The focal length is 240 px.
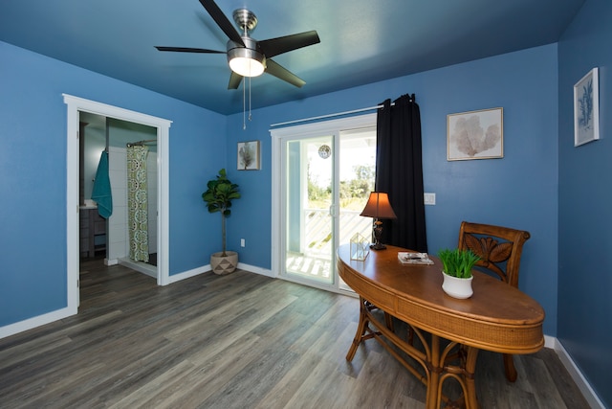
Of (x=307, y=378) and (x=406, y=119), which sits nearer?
(x=307, y=378)

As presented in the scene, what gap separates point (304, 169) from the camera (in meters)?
3.54

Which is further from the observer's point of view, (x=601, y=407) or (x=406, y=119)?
(x=406, y=119)

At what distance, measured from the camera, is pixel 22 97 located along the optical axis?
223 centimetres

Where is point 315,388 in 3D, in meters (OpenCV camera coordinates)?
(0.06, 1.23, 1.63)

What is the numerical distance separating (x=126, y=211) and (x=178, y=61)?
10.9 feet

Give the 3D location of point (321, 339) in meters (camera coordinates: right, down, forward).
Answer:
(0.14, 1.20, 2.17)

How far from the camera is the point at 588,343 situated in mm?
1556

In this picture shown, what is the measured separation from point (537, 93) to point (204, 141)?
401 centimetres

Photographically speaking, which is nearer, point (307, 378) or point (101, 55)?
point (307, 378)

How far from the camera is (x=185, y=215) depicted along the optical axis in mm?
3652

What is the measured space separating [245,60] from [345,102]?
164 cm

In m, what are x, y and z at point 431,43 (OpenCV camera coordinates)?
(1.07, -1.37, 2.07)

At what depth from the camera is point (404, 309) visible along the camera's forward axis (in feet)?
4.03

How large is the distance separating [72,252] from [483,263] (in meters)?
3.86

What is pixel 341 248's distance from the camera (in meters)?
2.19

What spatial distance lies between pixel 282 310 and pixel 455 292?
196 centimetres

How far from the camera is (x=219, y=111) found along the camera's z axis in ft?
13.0

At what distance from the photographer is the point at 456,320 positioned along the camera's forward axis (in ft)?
3.41

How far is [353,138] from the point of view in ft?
14.3

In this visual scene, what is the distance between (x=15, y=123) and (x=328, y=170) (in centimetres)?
313
